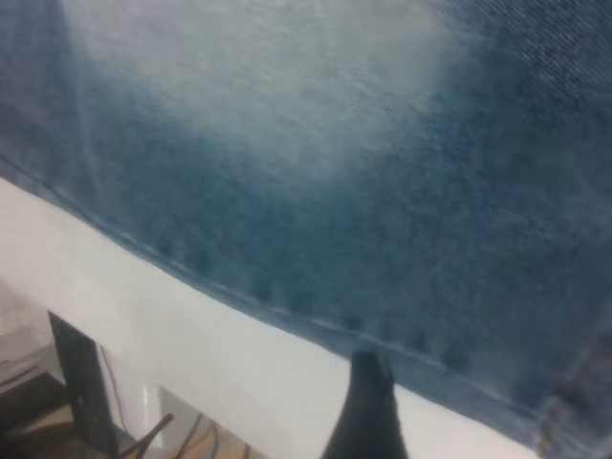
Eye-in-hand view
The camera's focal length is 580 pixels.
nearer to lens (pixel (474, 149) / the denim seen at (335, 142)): Pixel (474, 149).
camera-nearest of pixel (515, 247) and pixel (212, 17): Pixel (515, 247).
